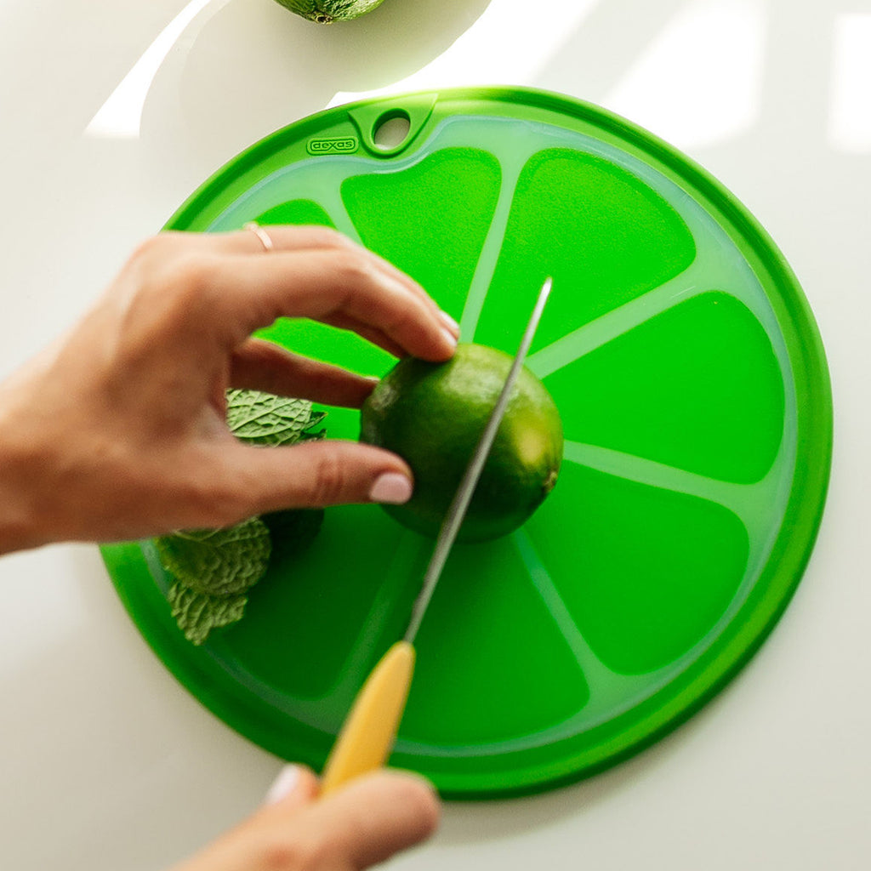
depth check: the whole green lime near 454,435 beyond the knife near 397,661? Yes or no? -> Yes.
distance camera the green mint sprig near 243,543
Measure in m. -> It's roughly 0.457m from the lens.
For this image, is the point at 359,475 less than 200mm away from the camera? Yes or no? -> No.
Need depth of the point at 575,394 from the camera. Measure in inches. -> It's roughly 18.8in from the lens.
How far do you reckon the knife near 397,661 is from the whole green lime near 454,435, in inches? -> Just about 3.4in.
